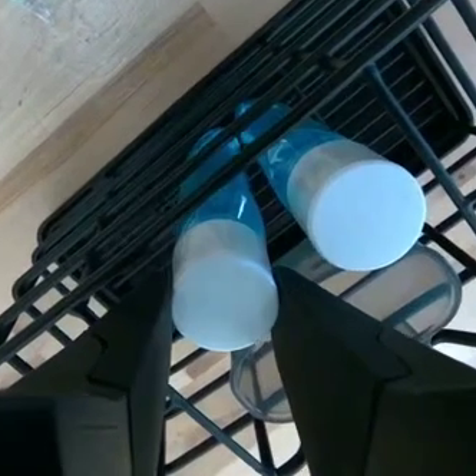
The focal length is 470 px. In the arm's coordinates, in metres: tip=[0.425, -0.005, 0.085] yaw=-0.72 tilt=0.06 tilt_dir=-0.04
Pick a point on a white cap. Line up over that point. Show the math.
White cap: at (225, 297)
Spot straight below the gripper: (228, 293)
Offset right in the picture ≈ -0.003 m
Offset up in the picture ≈ 0.008 m
Picture right, in the arm's axes = (cos(yaw), sin(yaw)) = (cos(-0.72), sin(-0.72)) = (0.752, -0.659)
Picture up, in the arm's axes = (-sin(yaw), cos(yaw)) = (0.659, 0.752)
Move = offset right · picture right + offset up · picture up = -0.003 · (0.752, -0.659) + 0.008 · (0.659, 0.752) = (0.003, 0.008) m
Target = tip + move = (0.425, -0.005) + (0.003, 0.008) = (0.428, 0.003) m
Length of the move = √(0.003² + 0.008²) = 0.009 m
Lined up before the move (within 0.02 m)? 0.009 < 0.02, so yes
